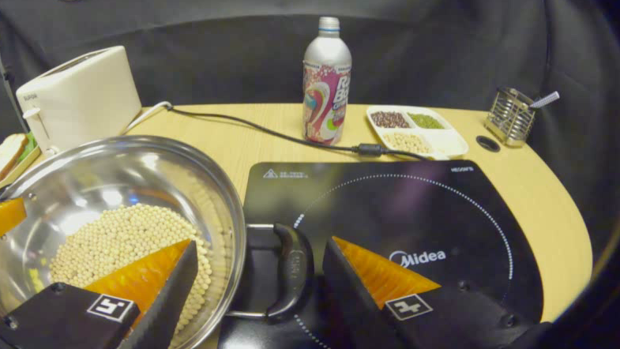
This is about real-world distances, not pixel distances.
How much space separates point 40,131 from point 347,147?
0.47m

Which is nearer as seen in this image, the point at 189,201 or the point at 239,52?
the point at 189,201

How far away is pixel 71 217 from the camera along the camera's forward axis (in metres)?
0.17

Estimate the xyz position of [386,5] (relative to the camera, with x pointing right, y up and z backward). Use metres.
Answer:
(0.209, 0.431, -0.451)

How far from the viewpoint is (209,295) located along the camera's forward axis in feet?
0.46

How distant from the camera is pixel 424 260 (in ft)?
0.58

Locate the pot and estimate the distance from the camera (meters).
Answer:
(97, 181), 0.201 meters

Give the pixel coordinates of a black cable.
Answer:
[255,129]

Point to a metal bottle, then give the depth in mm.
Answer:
[326, 82], 314 mm

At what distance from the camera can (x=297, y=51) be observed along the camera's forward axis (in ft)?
1.69

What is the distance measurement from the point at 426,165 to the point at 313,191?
0.14 metres

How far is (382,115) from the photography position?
44.4 centimetres

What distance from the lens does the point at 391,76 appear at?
0.58 meters

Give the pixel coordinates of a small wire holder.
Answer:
(509, 114)

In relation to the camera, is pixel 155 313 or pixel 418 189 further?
pixel 418 189

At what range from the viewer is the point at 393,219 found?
0.21 m

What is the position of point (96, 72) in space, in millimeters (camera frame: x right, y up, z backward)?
(-322, 174, -256)

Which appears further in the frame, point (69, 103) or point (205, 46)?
point (205, 46)

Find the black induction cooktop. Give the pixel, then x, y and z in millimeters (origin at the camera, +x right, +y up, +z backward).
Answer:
(421, 212), at (105, -42, -218)

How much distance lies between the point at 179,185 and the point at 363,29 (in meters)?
0.54

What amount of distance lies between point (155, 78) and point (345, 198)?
0.57 metres

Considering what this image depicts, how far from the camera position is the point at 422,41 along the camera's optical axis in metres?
0.52
